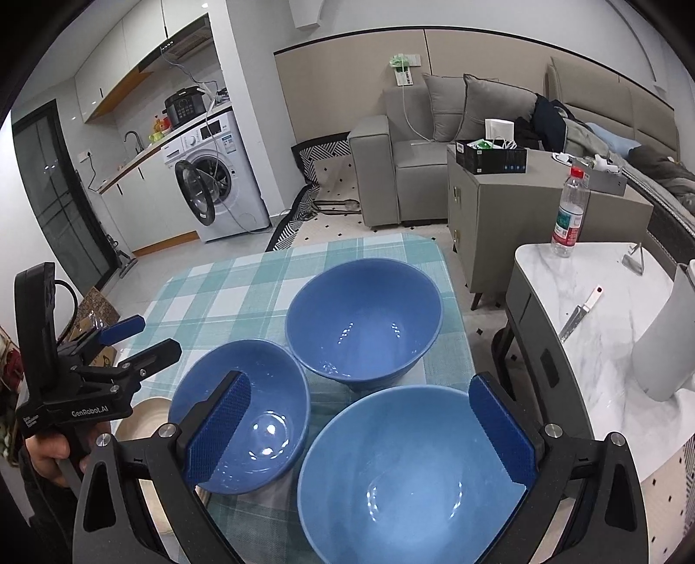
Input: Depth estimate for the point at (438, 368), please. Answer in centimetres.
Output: 30.5 centimetres.
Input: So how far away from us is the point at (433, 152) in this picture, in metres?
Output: Around 1.209 metres.
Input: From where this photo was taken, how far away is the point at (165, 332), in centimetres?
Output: 44.3 centimetres or so.
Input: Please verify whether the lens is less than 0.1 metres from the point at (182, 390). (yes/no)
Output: No.
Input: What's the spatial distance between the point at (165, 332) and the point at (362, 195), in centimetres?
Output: Roughly 107.7 centimetres.
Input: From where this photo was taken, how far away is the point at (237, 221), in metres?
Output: I'd estimate 1.610 metres.
